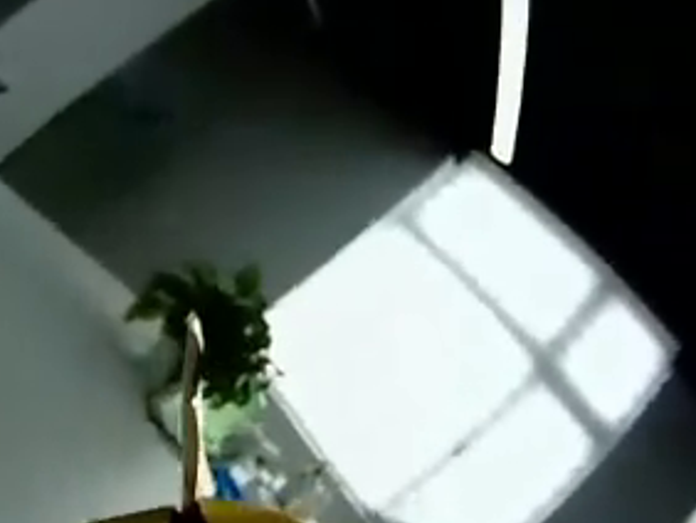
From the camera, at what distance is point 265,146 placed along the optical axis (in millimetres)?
3208

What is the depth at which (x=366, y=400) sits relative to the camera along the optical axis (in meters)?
2.581

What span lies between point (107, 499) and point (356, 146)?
2.803 m

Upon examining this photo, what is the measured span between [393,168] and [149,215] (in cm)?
151.6

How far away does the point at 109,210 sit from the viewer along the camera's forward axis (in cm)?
306.8

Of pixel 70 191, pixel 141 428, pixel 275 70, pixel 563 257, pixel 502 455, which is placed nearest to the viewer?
pixel 141 428

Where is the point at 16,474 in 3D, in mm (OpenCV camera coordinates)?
(-325, 226, 425)

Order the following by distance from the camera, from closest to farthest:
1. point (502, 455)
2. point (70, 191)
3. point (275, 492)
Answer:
point (275, 492), point (502, 455), point (70, 191)

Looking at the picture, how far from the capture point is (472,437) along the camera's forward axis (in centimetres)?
244.8

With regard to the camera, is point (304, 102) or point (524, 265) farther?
point (304, 102)

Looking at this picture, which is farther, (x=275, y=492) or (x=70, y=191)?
(x=70, y=191)

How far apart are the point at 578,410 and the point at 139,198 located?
111.93 inches

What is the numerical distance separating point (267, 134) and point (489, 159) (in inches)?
55.37

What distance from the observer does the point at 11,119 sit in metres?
2.491

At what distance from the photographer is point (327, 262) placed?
2.865 metres

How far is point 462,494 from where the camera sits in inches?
91.80

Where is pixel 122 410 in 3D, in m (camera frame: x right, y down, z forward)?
(-0.402, 0.278, 0.867)

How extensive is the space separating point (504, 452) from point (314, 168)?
191.6 cm

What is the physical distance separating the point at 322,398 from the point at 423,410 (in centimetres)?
52.0

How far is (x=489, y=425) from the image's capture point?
2465 millimetres

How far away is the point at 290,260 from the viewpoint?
287.8 centimetres

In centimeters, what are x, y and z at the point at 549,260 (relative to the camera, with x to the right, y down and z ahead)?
(114.7, -0.8, 280.1)

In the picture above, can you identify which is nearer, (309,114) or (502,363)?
(502,363)
